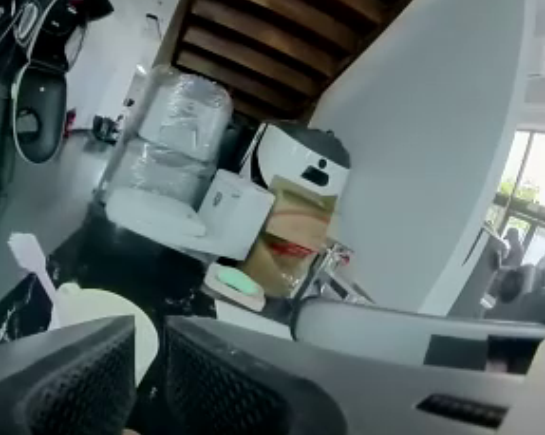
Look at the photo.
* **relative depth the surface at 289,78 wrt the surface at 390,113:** 65 cm
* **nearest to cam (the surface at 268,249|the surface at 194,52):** The surface at 268,249
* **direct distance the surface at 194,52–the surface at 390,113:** 177 cm
